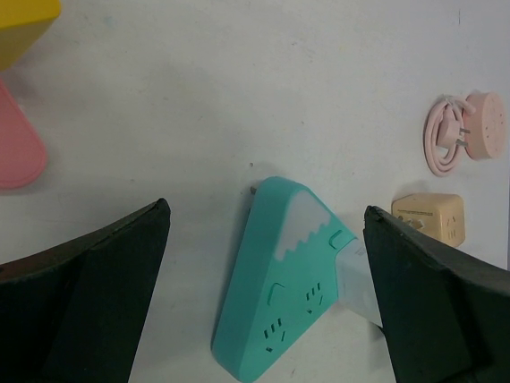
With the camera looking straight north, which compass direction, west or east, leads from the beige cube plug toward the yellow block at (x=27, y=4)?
west
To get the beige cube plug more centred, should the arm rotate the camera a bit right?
yes
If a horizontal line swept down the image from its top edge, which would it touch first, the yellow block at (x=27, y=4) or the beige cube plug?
the yellow block
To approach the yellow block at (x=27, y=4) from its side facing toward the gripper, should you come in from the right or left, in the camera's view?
right
